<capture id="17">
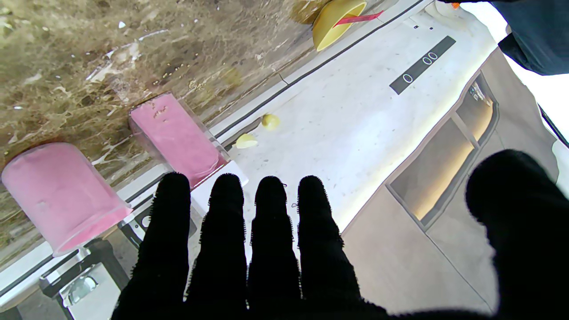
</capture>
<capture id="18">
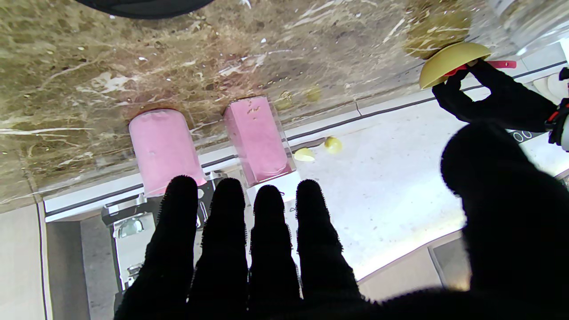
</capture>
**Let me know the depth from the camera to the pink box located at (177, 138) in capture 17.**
The depth of the pink box located at (177, 138) in capture 17 is 10.1 inches.

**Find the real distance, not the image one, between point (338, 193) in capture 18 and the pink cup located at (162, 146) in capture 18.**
A string stretched from point (338, 193) in capture 18 to the pink cup located at (162, 146) in capture 18 would measure 15.6 inches.

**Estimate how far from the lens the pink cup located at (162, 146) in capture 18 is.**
The depth of the pink cup located at (162, 146) in capture 18 is 9.5 inches.

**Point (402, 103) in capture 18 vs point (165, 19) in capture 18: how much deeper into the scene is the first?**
Point (402, 103) in capture 18 is farther from the camera than point (165, 19) in capture 18 by 18.5 inches.

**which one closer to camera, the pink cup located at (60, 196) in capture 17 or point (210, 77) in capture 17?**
Of the pink cup located at (60, 196) in capture 17 and point (210, 77) in capture 17, the one in front from the camera's view is the pink cup located at (60, 196) in capture 17.

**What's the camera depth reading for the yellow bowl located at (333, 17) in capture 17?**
The camera sees the yellow bowl located at (333, 17) in capture 17 at a depth of 14.4 inches.

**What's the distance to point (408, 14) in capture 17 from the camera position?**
Point (408, 14) in capture 17 appears at a camera distance of 27.0 inches.

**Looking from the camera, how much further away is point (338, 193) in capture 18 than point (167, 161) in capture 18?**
The difference in camera distance, point (338, 193) in capture 18 minus point (167, 161) in capture 18, is 11.6 inches.

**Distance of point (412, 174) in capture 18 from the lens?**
From the lens, point (412, 174) in capture 18 is about 22.1 inches away.

